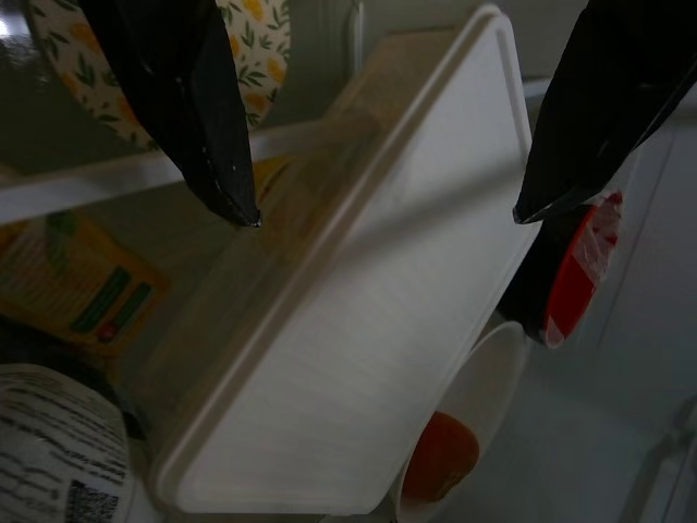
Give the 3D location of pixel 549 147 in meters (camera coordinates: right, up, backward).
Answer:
(0.044, 0.027, -0.094)

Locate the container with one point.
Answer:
(359,316)

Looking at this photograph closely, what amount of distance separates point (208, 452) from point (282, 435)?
3.8cm

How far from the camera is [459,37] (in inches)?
6.92

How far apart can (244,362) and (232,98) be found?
0.10 metres

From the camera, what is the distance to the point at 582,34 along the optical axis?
0.259 feet

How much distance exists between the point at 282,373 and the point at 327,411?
0.155 feet

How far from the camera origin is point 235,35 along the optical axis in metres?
0.26

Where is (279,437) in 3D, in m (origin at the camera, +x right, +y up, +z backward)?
(-0.031, -0.073, -0.186)

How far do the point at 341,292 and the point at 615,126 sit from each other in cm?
11.8

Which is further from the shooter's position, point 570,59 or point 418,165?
point 418,165

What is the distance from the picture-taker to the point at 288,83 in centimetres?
30.3

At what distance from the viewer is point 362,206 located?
16.4 centimetres

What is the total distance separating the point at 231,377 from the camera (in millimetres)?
158

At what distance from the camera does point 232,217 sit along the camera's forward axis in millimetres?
98

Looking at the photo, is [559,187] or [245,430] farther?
[245,430]

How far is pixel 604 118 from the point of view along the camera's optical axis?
0.07 m

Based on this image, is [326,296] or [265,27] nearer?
[326,296]
